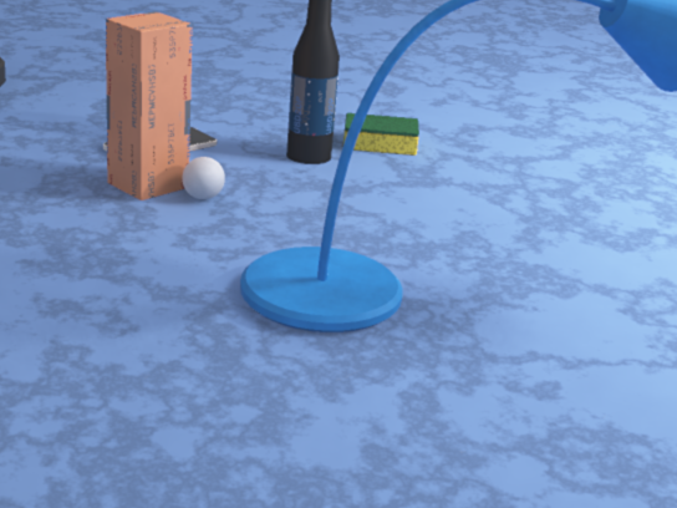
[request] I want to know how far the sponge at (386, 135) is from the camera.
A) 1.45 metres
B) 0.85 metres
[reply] A)
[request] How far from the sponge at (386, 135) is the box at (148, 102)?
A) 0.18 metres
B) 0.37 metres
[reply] B)
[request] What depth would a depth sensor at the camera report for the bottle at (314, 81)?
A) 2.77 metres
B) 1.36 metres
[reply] B)
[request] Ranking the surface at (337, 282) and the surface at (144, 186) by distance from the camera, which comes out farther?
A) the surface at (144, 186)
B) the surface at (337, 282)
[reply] A)
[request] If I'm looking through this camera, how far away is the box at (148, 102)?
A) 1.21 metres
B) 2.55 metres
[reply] A)
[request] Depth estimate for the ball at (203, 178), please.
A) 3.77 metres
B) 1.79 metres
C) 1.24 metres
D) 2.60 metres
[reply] C)
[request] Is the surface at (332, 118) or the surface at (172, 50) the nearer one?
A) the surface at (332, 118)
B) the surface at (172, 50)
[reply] B)
